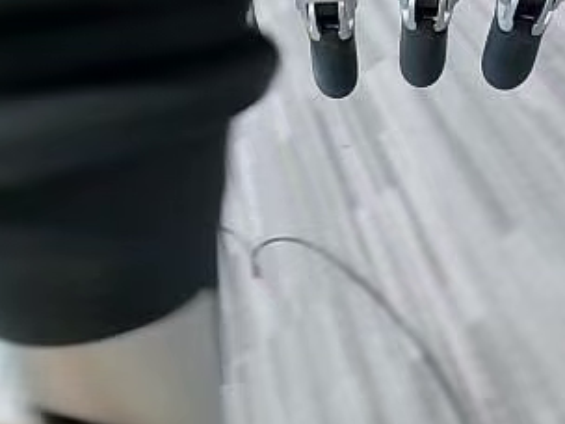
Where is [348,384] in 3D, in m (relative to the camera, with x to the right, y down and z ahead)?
(0.101, 0.264, 0.902)

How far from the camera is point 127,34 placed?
2.58 inches

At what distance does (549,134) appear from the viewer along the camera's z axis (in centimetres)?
89.6

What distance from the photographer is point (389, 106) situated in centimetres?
115.2

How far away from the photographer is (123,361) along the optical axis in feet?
0.354

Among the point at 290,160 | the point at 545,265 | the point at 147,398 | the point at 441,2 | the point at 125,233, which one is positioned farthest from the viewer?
the point at 290,160

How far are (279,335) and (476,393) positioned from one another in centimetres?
37.2

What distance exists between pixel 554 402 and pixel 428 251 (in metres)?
0.296

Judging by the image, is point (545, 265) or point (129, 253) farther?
point (545, 265)

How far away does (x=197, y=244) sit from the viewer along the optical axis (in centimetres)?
10.2

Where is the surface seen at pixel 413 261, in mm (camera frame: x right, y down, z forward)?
(210, 78, 936)

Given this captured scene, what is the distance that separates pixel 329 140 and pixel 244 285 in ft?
1.127

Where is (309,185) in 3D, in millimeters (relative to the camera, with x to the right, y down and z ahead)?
(54, -55, 1180)

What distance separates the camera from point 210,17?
0.068 metres

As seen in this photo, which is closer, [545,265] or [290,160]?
[545,265]

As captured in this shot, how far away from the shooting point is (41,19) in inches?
2.56

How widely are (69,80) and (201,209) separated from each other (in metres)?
0.034

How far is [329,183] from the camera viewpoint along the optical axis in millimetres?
1147

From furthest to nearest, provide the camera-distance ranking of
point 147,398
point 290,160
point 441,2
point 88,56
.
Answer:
point 290,160 → point 441,2 → point 147,398 → point 88,56

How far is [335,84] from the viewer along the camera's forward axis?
0.171m

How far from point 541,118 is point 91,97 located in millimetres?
964

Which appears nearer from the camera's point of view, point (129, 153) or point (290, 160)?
point (129, 153)

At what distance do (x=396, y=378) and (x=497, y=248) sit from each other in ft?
0.794
